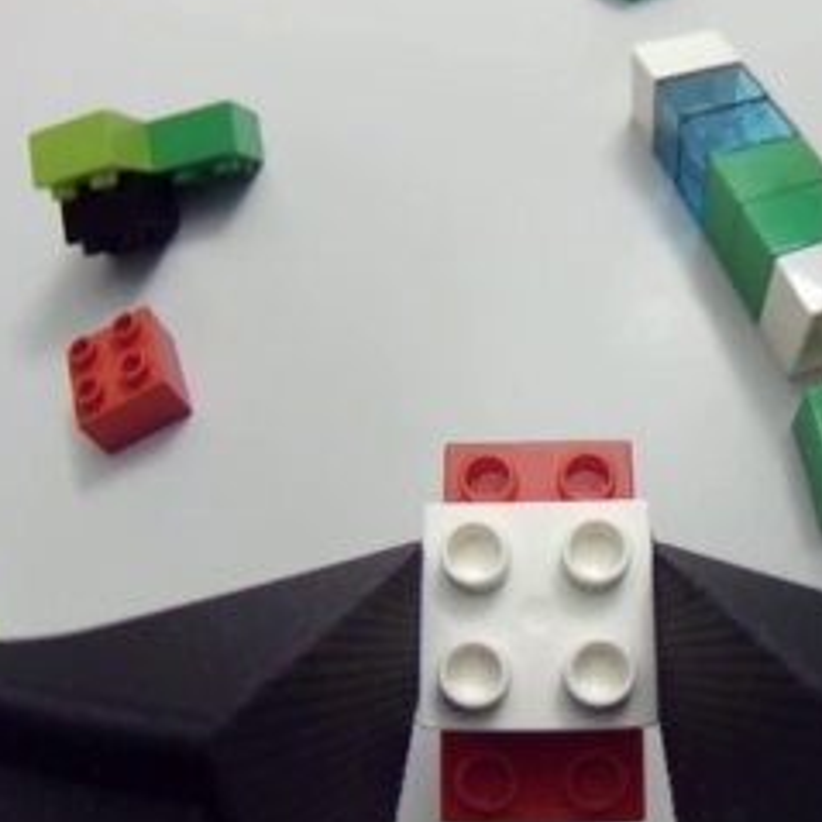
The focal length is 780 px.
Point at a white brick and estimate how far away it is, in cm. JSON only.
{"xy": [541, 637], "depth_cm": 9.6}
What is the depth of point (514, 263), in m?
0.24
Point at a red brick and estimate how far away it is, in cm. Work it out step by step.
Pixel: (538, 469)
Edges: (445, 471), (631, 471)
Apparent size = 631 − 445 = 186 px
Physical size ≈ 3.0 cm
Distance from the camera = focal length × physical size ÷ apparent size = 780 × 3.0 ÷ 186 = 12.6 cm
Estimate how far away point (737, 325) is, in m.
0.22
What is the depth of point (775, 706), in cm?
5.0
